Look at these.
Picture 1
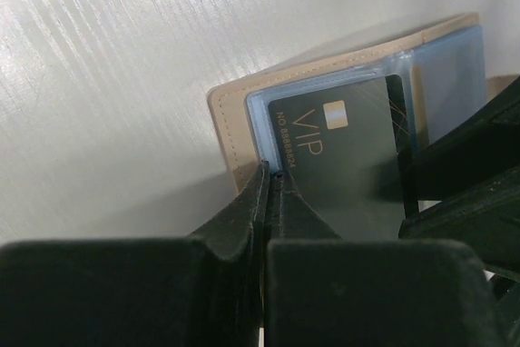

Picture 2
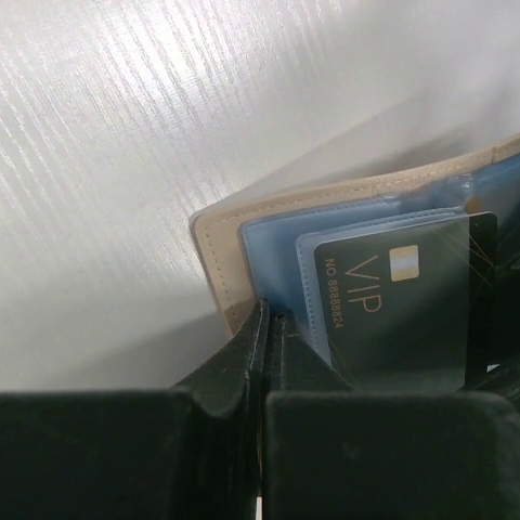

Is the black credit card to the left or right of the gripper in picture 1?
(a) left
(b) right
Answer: b
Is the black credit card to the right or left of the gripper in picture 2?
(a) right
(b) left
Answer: a
